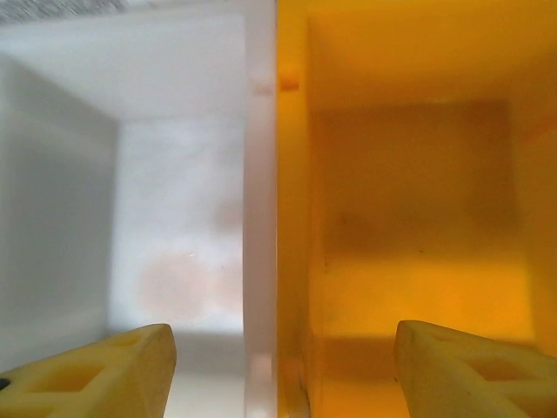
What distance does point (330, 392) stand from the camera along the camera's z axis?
0.17m

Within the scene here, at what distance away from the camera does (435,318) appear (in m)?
0.16

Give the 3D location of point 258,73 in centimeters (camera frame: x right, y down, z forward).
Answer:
(-0.8, -4.5, 11.3)

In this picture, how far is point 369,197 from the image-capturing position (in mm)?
175

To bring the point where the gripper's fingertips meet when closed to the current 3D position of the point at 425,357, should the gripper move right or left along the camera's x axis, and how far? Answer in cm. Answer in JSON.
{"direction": "right", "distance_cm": 3.1}

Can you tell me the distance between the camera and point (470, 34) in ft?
0.42

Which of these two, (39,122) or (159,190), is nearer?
(39,122)

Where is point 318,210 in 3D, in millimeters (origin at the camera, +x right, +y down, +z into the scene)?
(19, 1, 178)

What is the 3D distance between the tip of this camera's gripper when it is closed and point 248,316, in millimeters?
15

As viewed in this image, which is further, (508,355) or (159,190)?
(159,190)

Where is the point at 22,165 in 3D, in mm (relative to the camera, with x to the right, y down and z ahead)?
(-103, -17, 133)

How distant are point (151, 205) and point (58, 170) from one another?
5.3cm

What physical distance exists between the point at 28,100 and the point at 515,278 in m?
0.23

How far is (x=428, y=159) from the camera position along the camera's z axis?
0.568 feet

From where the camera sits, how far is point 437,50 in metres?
0.14

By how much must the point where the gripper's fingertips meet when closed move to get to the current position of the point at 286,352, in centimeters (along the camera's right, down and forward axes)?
(0.0, 0.6, 0.6)

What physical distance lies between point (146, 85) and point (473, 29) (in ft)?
0.47

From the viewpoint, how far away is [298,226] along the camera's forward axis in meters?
0.10

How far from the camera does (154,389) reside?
3.18 inches

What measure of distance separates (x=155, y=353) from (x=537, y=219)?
16.7 centimetres

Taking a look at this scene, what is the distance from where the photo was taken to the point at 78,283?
168mm

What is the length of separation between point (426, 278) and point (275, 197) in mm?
102

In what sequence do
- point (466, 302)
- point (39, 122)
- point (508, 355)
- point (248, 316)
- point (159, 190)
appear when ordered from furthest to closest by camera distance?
point (159, 190) → point (466, 302) → point (39, 122) → point (248, 316) → point (508, 355)

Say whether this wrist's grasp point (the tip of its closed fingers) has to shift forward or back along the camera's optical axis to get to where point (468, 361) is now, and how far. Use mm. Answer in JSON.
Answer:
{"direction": "back", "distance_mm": 24}

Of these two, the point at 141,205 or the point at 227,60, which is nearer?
the point at 227,60

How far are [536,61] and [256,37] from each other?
121mm

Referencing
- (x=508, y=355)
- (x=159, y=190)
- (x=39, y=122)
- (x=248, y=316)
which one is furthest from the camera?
(x=159, y=190)
